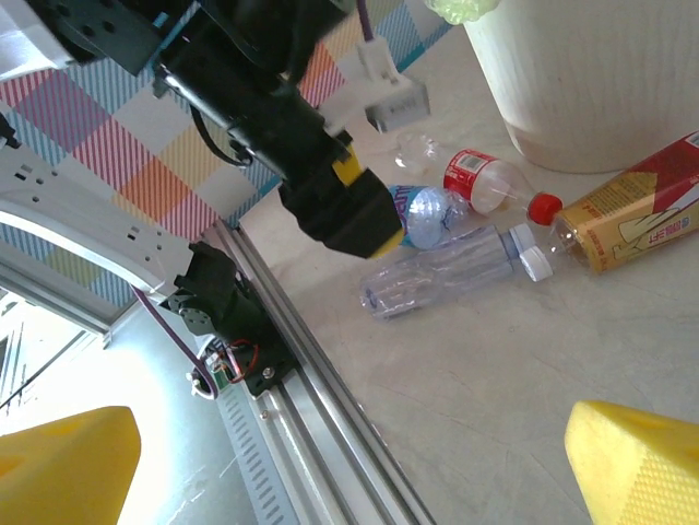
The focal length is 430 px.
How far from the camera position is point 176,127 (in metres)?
0.71

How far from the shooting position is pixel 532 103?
418mm

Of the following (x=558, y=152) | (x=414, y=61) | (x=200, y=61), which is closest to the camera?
(x=200, y=61)

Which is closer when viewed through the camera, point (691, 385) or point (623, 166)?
point (691, 385)

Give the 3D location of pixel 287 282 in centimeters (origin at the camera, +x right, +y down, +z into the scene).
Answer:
(-8.1, 2.7, 61.3)

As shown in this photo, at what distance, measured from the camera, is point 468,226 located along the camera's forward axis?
19.78 inches

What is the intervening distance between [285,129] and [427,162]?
1.098ft

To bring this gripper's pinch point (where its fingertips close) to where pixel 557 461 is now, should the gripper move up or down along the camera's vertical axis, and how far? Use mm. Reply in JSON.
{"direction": "down", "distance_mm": 116}

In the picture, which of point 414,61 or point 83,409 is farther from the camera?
point 414,61

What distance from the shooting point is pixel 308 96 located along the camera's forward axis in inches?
31.03

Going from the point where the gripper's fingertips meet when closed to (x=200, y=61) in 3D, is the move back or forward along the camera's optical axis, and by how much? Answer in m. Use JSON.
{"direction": "forward", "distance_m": 0.158}

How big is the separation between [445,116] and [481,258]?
310 mm

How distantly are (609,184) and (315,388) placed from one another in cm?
35.3

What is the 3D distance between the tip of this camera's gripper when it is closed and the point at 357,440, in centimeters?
35.5

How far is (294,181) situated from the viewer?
31.3cm

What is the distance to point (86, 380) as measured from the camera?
74.2cm

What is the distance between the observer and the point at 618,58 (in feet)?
1.12

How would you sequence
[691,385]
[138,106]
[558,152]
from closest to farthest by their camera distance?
[691,385], [558,152], [138,106]

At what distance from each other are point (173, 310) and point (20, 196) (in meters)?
0.18

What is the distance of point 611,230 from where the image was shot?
1.143 feet

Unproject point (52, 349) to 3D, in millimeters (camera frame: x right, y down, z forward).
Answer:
(-597, 175, 870)

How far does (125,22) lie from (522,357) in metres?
0.38

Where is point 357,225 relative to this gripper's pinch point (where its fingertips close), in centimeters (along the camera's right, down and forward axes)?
(0.8, -6.2, 21.1)

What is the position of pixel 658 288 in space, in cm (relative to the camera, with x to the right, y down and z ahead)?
(26.4, 2.0, 35.8)

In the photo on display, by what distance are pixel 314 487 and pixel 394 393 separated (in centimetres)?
11.9

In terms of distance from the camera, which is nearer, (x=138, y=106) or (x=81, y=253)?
(x=81, y=253)

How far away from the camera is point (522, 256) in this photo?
395 mm
